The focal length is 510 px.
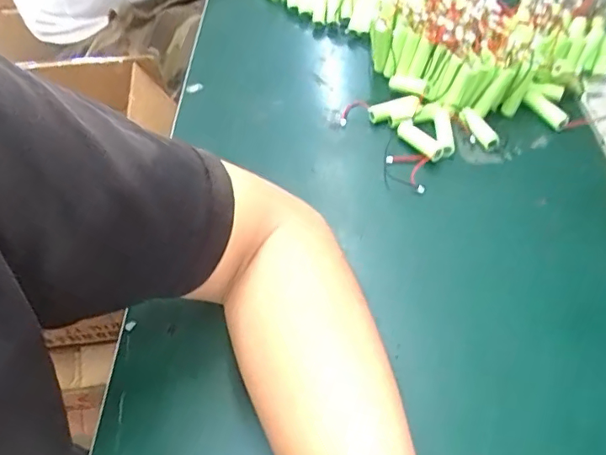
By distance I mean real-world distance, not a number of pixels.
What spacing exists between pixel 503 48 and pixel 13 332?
460mm

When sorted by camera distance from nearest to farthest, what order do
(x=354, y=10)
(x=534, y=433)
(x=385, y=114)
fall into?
1. (x=534, y=433)
2. (x=385, y=114)
3. (x=354, y=10)

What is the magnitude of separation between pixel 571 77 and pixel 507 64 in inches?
2.39

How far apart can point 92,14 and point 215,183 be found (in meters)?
0.716

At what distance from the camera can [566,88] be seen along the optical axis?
0.519 m

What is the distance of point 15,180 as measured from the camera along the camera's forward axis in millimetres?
216

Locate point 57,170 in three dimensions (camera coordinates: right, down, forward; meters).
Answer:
(-0.106, -0.023, 0.228)

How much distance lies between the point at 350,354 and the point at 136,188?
142mm

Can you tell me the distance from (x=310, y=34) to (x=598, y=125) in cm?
34.3

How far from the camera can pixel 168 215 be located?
0.876ft

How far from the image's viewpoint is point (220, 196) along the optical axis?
28.9 centimetres

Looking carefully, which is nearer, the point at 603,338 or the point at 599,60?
the point at 603,338

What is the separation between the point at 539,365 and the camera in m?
0.353

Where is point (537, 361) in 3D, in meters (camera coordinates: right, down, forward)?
(0.169, 0.097, 0.356)

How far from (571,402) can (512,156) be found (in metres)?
0.232

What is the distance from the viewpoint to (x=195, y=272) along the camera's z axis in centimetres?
28.0

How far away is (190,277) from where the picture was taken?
0.281 meters

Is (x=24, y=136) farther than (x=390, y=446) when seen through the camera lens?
No

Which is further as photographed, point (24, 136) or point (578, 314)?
point (578, 314)

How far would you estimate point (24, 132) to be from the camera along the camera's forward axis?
8.59 inches

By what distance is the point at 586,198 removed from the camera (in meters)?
0.424

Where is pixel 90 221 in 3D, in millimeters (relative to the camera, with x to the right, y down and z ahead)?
(-100, -2, 244)

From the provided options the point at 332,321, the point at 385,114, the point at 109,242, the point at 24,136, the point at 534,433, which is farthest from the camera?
the point at 385,114
